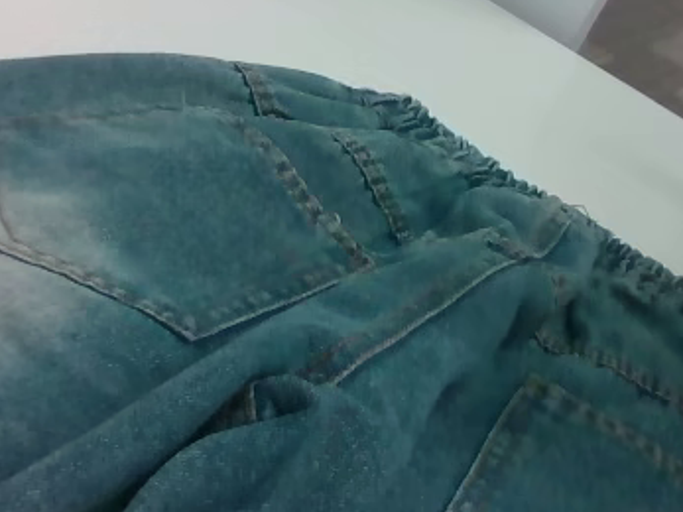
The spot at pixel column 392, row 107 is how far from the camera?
53.9 centimetres
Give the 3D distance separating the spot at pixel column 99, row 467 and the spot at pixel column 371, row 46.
44.4 centimetres
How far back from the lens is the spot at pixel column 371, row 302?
36.9 centimetres
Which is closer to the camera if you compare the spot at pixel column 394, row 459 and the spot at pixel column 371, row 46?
The spot at pixel column 394, row 459
